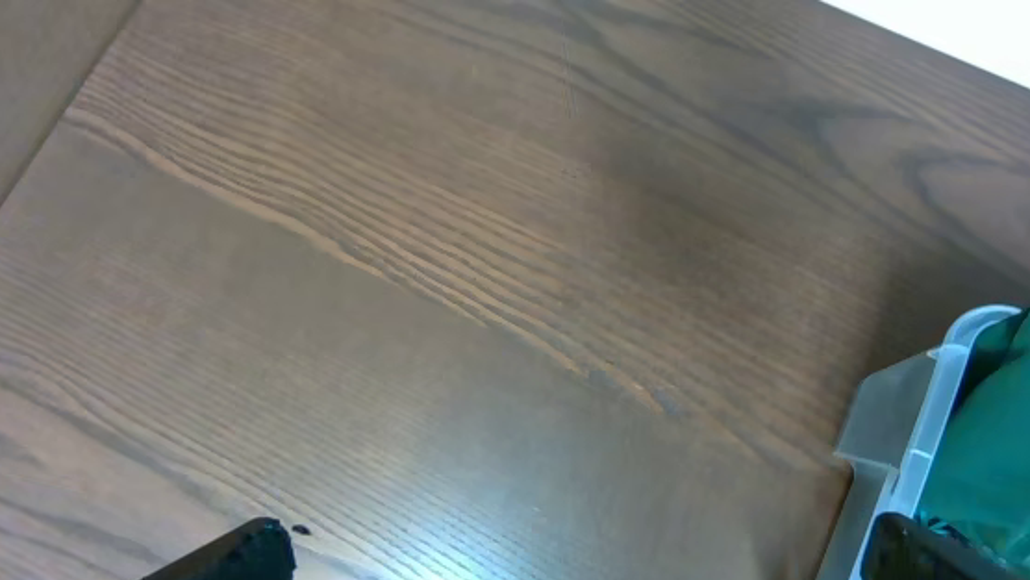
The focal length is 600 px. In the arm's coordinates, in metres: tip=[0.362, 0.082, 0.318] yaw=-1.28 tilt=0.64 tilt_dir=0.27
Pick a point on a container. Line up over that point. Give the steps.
Container: at (929, 371)
Where the gripper would land: (554, 471)
Gap right in the image ≈ 0.193 m
Gap up in the image ≈ 0.055 m
Image right, in the arm's axes = (cos(yaw), sin(yaw)) = (cos(-1.28), sin(-1.28)) = (0.287, -0.958)
Image up, in the arm's axes = (-sin(yaw), cos(yaw)) = (0.958, 0.287)
Move = gap right * image right + gap up * image up = 0.193 * (0.287, -0.958) + 0.055 * (0.958, 0.287) = (0.108, -0.169) m
Goal = tip + move = (0.362, 0.082) + (0.108, -0.169) = (0.470, -0.087) m
Length of the move = sqrt(0.108^2 + (-0.169)^2) = 0.201 m
Lined up before the move (within 0.02 m)? 0.201 >= 0.02, so no
